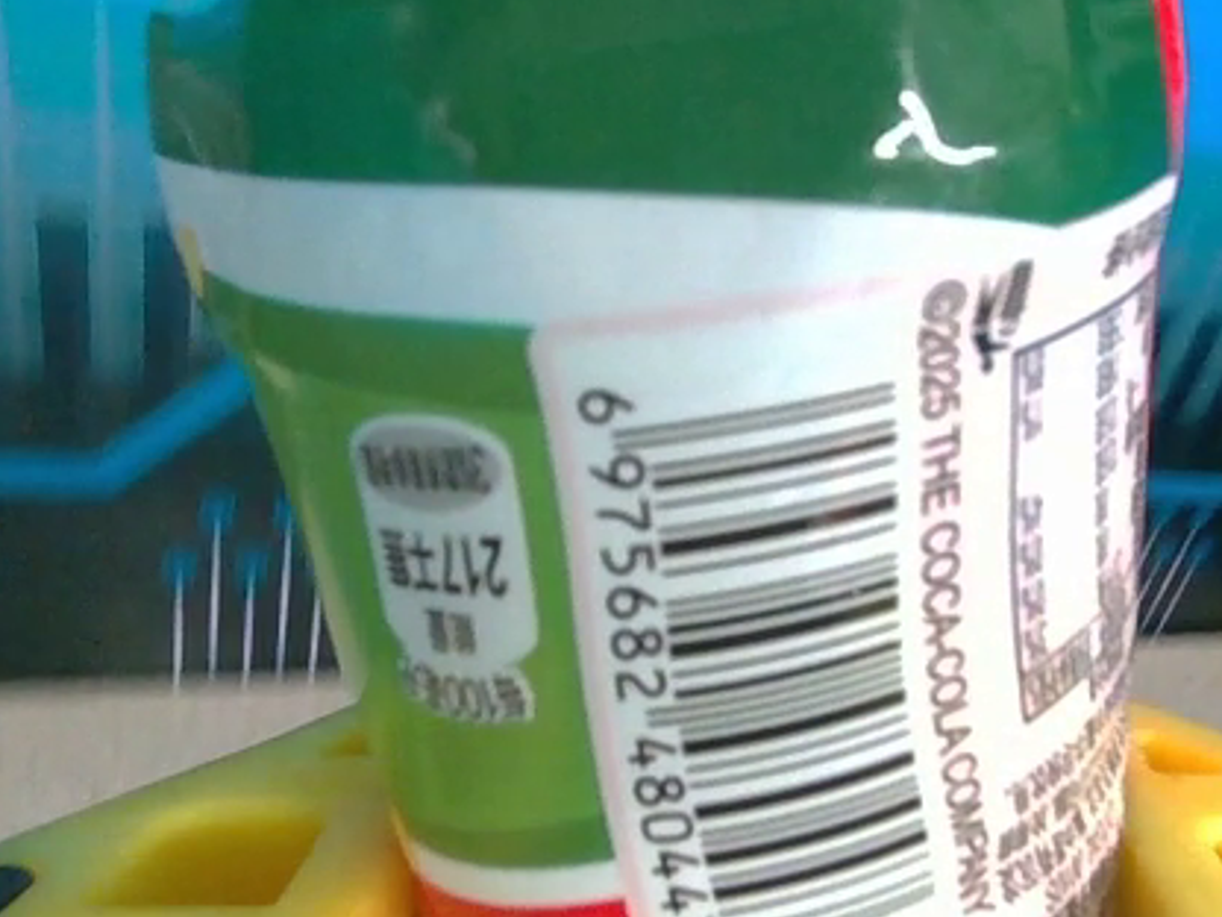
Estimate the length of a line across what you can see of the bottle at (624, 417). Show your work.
Actual size ≈ 4.8 cm
Endpoints: (265, 417), (1144, 417)
Size in the image = 1144 - 265 = 879 px
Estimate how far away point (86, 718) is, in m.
0.62
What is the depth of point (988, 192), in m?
0.05
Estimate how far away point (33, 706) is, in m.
0.62
